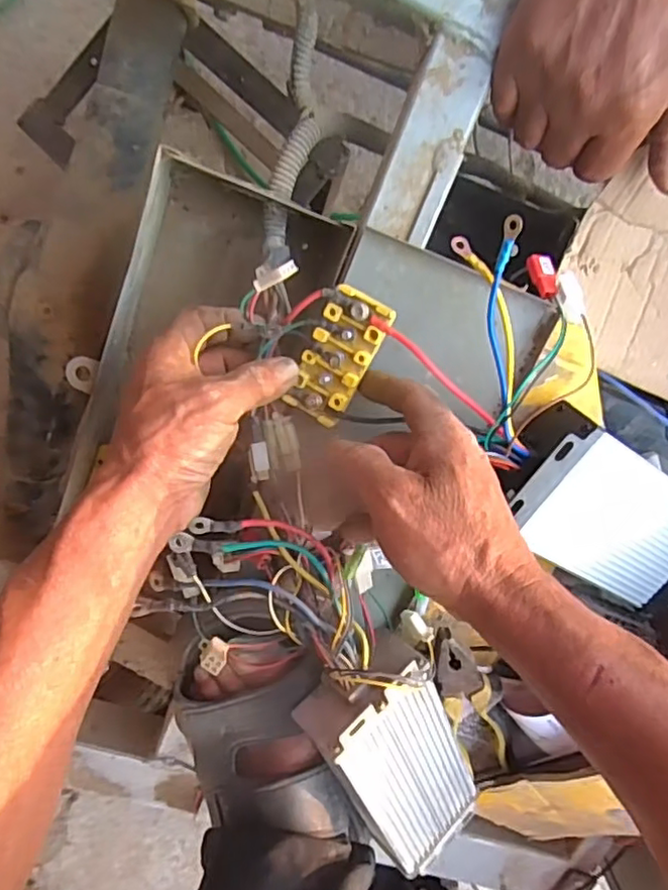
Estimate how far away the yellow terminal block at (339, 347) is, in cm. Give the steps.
Edges: (363, 293), (299, 410)
Actual size ≈ 8.0 cm
Size in the image = √((363 - 299)² + (410 - 293)²) = 133 px
Focal length ≈ 630 px
Depth = focal length × actual size / size in the image = 630 × 8.0 / 133 = 37.9 cm
